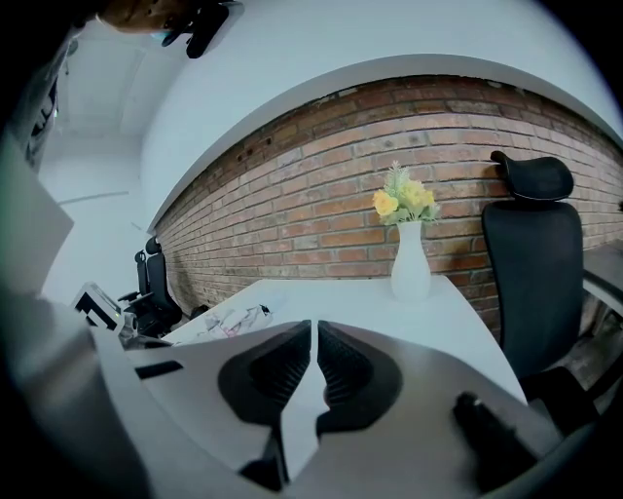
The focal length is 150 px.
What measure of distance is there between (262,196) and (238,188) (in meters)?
0.174

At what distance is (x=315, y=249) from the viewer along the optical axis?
581 mm

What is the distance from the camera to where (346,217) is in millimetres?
504

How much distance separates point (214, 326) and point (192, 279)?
4.884 feet

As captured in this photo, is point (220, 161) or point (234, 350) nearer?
point (234, 350)

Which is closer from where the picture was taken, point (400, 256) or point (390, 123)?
point (400, 256)

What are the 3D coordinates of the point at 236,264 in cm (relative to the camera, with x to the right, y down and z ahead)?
(-46.3, 9.1, 82.0)

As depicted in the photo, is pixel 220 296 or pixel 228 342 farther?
pixel 220 296

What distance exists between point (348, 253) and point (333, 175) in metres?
0.286

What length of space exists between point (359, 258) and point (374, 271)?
70 millimetres

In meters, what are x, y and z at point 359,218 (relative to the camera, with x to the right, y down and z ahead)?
(0.158, -0.105, 0.486)

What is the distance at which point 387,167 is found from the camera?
408mm

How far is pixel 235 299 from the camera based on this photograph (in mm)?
550

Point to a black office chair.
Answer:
(531, 262)

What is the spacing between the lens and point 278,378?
0.068m

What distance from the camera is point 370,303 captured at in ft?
1.246

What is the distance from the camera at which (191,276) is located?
1.214 m

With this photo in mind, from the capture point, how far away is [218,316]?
0.203m
